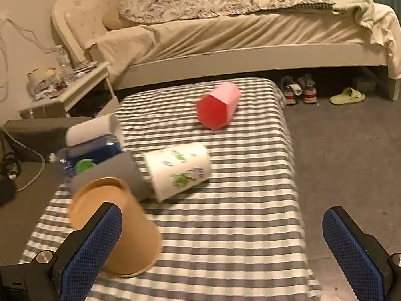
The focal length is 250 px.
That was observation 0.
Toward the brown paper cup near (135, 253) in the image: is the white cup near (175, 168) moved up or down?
Down

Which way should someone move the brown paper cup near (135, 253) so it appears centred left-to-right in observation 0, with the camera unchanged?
Right

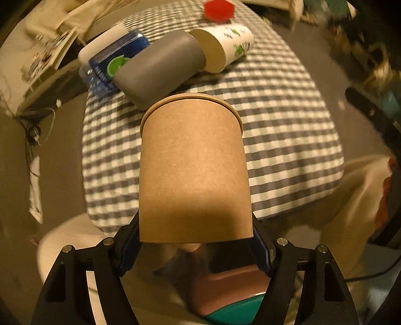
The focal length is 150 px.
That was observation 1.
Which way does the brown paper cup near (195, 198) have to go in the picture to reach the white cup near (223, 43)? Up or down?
Up

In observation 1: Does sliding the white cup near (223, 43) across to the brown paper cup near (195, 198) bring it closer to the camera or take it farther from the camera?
Closer

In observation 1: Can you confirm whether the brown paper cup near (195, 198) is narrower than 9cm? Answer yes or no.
Yes

